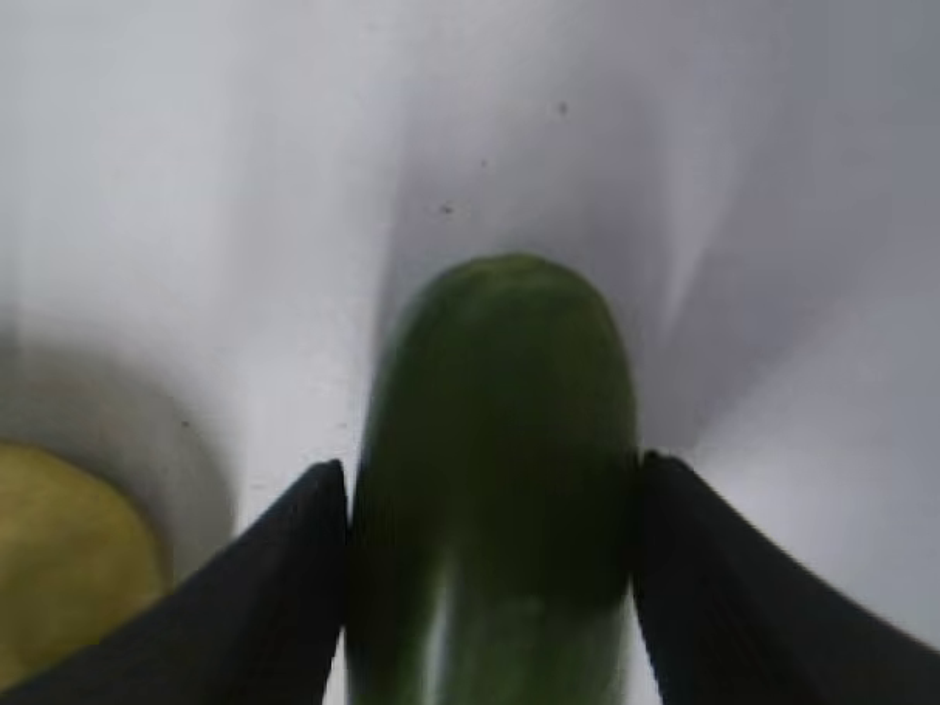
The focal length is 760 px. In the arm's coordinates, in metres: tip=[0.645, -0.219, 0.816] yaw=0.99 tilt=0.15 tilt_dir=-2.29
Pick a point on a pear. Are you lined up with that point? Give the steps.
Pear: at (62, 560)
Spot straight below the gripper: (491, 503)
Gap right in the picture ≈ -0.064 m
Gap up in the picture ≈ -0.006 m
Picture right, in the arm's axes = (cos(yaw), sin(yaw)) = (cos(0.99), sin(0.99)) = (0.549, 0.836)
Picture up, in the arm's axes = (-sin(yaw), cos(yaw)) = (-0.836, 0.549)
Move = gap right · picture right + gap up · picture up = -0.064 · (0.549, 0.836) + (-0.006) · (-0.836, 0.549) = (-0.030, -0.057) m
Goal = tip + move = (0.645, -0.219) + (-0.030, -0.057) = (0.615, -0.276) m
Length of the move = √((-0.030)² + (-0.057)²) = 0.064 m
Lined up (within 0.02 m)? 0.064 ≥ 0.02, so no
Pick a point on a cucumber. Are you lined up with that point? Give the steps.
Cucumber: at (496, 343)
Spot straight below the gripper: (491, 503)
Gap right in the picture ≈ 0.002 m
Gap up in the picture ≈ 0.029 m
Picture right, in the arm's axes = (cos(yaw), sin(yaw)) = (cos(0.99), sin(0.99)) = (0.549, 0.836)
Picture up, in the arm's axes = (-sin(yaw), cos(yaw)) = (-0.836, 0.549)
Move = gap right · picture right + gap up · picture up = 0.002 · (0.549, 0.836) + 0.029 · (-0.836, 0.549) = (-0.023, 0.018) m
Goal = tip + move = (0.645, -0.219) + (-0.023, 0.018) = (0.622, -0.201) m
Length of the move = √((-0.023)² + 0.018²) = 0.029 m
Lined up (within 0.02 m)? 0.029 ≥ 0.02, so no
